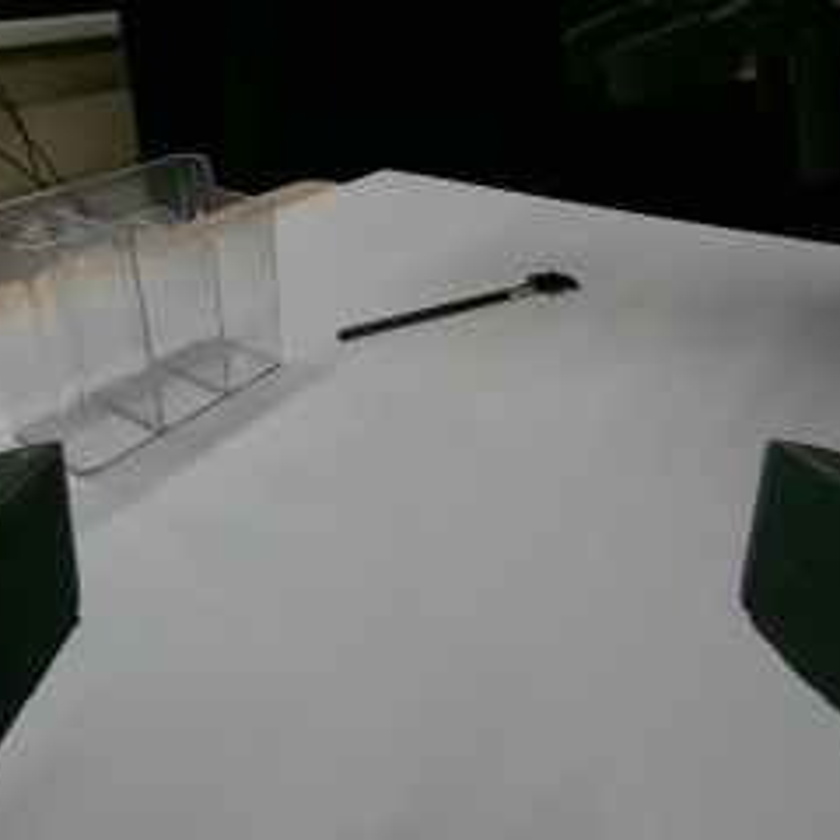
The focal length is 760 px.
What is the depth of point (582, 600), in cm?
25.6
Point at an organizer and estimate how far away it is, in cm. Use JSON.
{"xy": [120, 264], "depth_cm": 29.3}
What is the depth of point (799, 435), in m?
0.34
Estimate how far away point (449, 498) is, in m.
0.30
